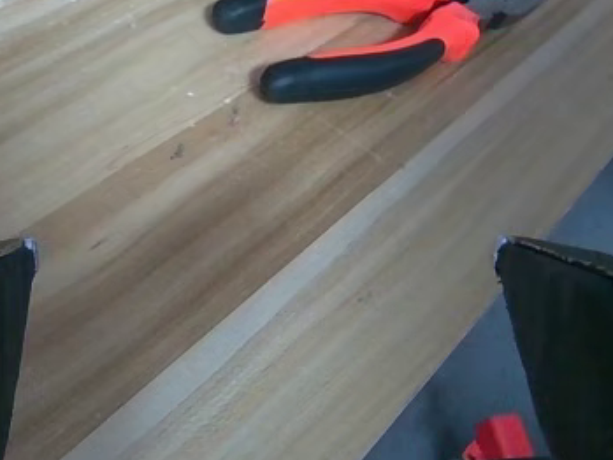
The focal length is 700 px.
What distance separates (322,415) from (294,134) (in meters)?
0.10

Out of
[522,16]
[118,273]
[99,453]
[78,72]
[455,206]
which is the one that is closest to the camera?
[99,453]

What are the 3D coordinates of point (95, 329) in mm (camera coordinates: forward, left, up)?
(188, 58, -28)

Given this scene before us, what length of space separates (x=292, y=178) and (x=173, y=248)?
52 millimetres

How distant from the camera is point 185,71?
9.55 inches

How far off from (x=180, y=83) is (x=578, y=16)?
0.712ft

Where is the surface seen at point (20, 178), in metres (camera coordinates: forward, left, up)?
(0.200, 0.086, 0.015)

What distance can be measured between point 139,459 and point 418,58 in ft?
0.57

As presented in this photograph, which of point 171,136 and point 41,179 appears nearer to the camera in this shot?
point 41,179

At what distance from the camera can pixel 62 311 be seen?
0.613 ft

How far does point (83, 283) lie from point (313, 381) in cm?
7.3

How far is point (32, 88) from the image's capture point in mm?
215

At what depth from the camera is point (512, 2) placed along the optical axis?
0.31m

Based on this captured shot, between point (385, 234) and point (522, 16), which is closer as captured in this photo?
point (385, 234)

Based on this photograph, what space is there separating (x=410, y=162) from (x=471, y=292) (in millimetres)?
52

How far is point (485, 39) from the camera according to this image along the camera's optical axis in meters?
0.32

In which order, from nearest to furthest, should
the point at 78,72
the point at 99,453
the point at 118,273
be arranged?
1. the point at 99,453
2. the point at 118,273
3. the point at 78,72

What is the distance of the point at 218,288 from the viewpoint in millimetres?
208

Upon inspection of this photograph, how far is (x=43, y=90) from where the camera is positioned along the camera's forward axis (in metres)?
0.22

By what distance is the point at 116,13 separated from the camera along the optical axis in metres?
0.24

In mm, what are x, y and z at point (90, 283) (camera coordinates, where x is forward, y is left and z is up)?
(194, 62, -16)

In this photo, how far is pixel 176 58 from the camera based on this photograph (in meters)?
0.24

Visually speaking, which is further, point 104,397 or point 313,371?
point 313,371
